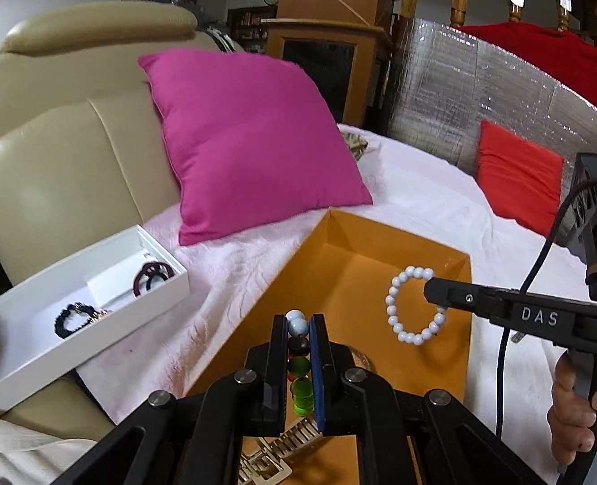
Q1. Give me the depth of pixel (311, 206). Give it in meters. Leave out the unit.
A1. 0.461

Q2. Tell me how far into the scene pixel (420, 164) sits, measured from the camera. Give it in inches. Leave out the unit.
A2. 25.8

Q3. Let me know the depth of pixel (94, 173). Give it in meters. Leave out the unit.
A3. 0.311

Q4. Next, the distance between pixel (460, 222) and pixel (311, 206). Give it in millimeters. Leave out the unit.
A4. 362

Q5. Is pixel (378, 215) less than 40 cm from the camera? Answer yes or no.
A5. no

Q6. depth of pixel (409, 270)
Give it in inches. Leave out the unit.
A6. 7.9

